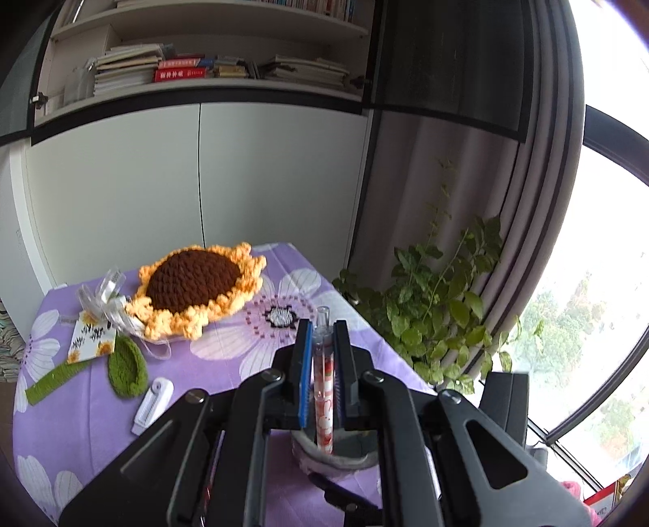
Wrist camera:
> the depth at point column 238, row 163, in millimeters? Reply in plain English.
The range from the camera to point column 238, row 163 is 587mm.
> Distance between point column 158, row 157 and point column 491, row 173 please
Answer in millimeters. Reply in plain English.
From point column 158, row 157 to point column 491, row 173 it is 843mm.
> How much depth separates point column 159, row 366 from point column 427, row 330, in millimeters? Reply in plain English.
Along the optical axis, point column 427, row 330 is offset behind point column 159, row 366 by 340mm.
> Give me the depth of point column 158, row 157. Answer in millimeters. Reply in plain English.
Point column 158, row 157 appears at a camera distance of 456mm.
> Is point column 491, row 173 nearer the camera than point column 320, row 228, or is it the reverse? Reply in plain English.
Comparing point column 491, row 173 with point column 320, row 228, the nearer to the camera is point column 491, row 173.
> Give me the range from the camera to point column 223, row 342. Answer in millimeters. Reply in plain English.
Point column 223, row 342 appears at a camera distance of 291mm.
> For the log: distance between point column 223, row 342 and point column 320, row 228, in millimeters? Reply in plain English.
The 3D distance between point column 223, row 342 and point column 320, row 228 comes to 616mm.
